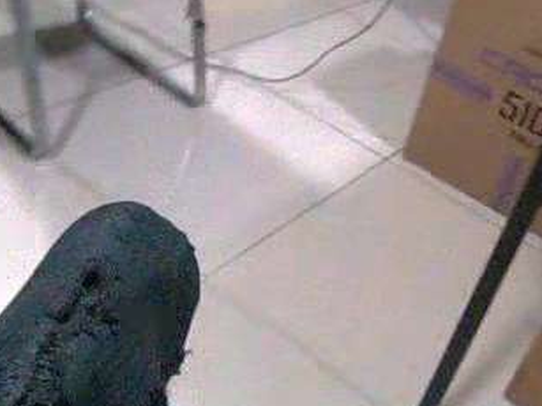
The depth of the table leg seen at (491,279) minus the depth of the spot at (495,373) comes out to -335 mm.
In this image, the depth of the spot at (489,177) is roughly 1435 mm.
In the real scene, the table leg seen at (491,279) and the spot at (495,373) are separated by 398 mm, point to point.
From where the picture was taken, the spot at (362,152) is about 1549 mm away.
